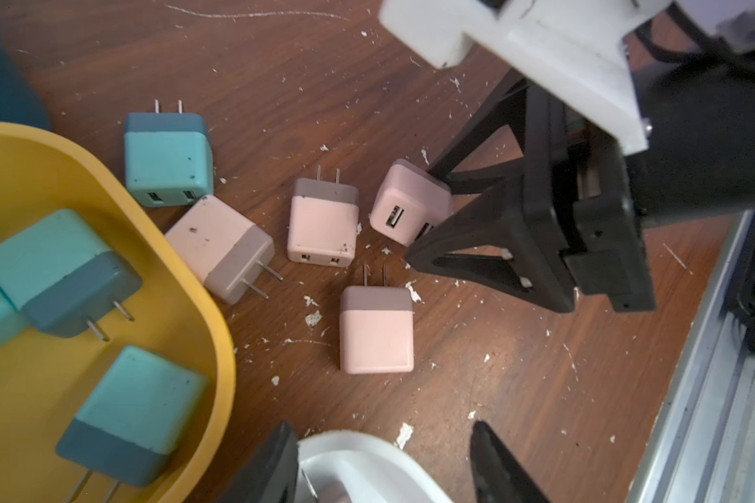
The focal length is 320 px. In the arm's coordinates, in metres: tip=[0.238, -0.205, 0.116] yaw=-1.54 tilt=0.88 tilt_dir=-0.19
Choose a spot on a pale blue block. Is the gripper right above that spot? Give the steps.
Pale blue block: pixel (144, 400)
Where the gripper would land: (334, 406)
Error right in the picture: about -0.087 m
Error up in the picture: about 0.006 m
Picture right, in the arm's axes = (cos(yaw), sin(yaw)) = (cos(-1.54), sin(-1.54)) = (0.031, -1.000)
Picture up, in the arm's axes = (-sin(yaw), cos(yaw)) = (1.000, 0.031)
Move = error right * picture right + error up * picture up = -0.087 * (0.031, -1.000) + 0.006 * (1.000, 0.031) = (0.003, 0.087) m
New position = tip + move = (0.238, -0.205) + (0.003, 0.087) = (0.241, -0.118) m
Distance to move = sqrt(0.003^2 + 0.087^2) = 0.087 m
Lined up (within 0.02 m)? 0.087 >= 0.02, so no
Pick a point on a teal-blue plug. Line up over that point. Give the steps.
Teal-blue plug: pixel (166, 139)
Where the gripper would land: (334, 406)
Error right in the picture: about -0.105 m
Error up in the picture: about 0.130 m
Picture right, in the arm's axes = (cos(yaw), sin(yaw)) = (cos(-1.54), sin(-1.54)) = (0.031, -1.000)
Picture up, in the arm's axes = (-sin(yaw), cos(yaw)) = (1.000, 0.031)
Move = error right * picture right + error up * picture up = -0.105 * (0.031, -1.000) + 0.130 * (1.000, 0.031) = (0.127, 0.109) m
New position = tip + move = (0.238, -0.205) + (0.127, 0.109) = (0.365, -0.096) m
Distance to move = sqrt(0.127^2 + 0.109^2) = 0.167 m
Lined up to begin with (within 0.02 m)? 0.167 >= 0.02, so no
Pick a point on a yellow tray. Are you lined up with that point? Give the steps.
Yellow tray: pixel (1, 173)
Where the gripper would land: (334, 406)
Error right in the picture: about -0.154 m
Error up in the picture: about 0.091 m
Picture right, in the arm's axes = (cos(yaw), sin(yaw)) = (cos(-1.54), sin(-1.54)) = (0.031, -1.000)
Picture up, in the arm's axes = (-sin(yaw), cos(yaw)) = (1.000, 0.031)
Move = error right * picture right + error up * picture up = -0.154 * (0.031, -1.000) + 0.091 * (1.000, 0.031) = (0.086, 0.157) m
New position = tip + move = (0.238, -0.205) + (0.086, 0.157) = (0.324, -0.048) m
Distance to move = sqrt(0.086^2 + 0.157^2) = 0.179 m
Lined up (within 0.02 m)? 0.179 >= 0.02, so no
